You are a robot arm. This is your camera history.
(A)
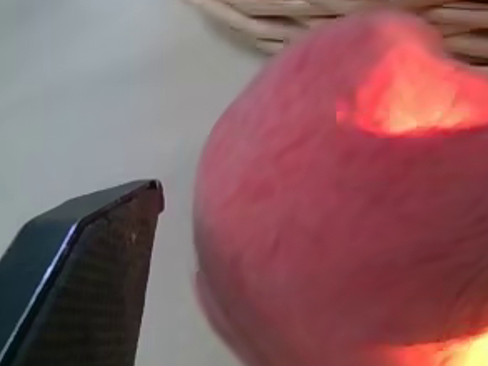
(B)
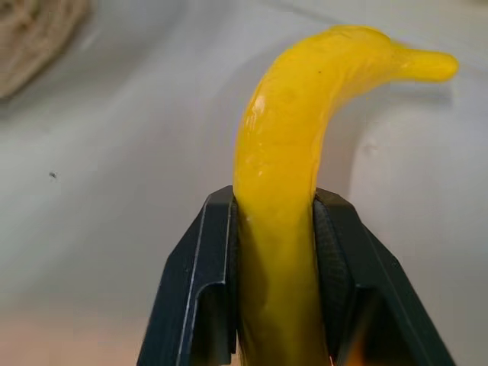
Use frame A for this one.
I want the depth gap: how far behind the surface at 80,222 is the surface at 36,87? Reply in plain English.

The surface at 36,87 is 11.7 centimetres farther back.

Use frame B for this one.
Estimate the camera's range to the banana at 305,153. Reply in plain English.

8.1 centimetres from the camera.

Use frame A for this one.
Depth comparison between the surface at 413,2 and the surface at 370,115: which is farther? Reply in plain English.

The surface at 413,2 lies farther out.

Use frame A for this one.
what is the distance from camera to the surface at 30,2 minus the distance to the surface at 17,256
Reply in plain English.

About 15.0 centimetres.

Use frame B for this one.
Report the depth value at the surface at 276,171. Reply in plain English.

It's roughly 7.7 centimetres from the lens.

